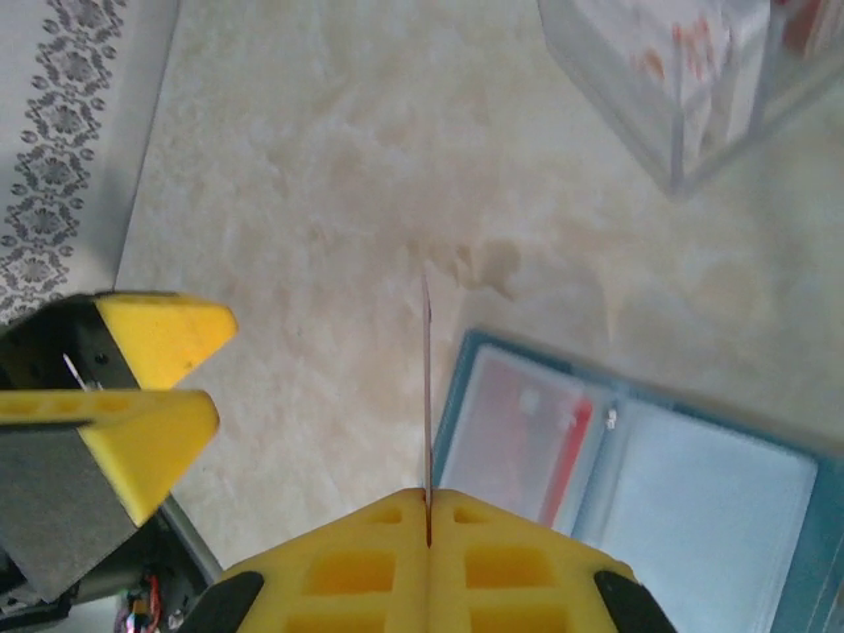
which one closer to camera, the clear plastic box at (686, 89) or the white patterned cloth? In this photo, of the clear plastic box at (686, 89) and the white patterned cloth, the one closer to the camera is the clear plastic box.
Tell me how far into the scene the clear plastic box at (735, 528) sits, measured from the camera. The distance from the camera to the clear plastic box at (735, 528) comes out to 16.7 centimeters.
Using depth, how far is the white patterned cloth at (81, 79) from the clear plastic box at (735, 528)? The actual distance between the white patterned cloth at (81, 79) and the clear plastic box at (735, 528) is close to 72.8 centimeters.
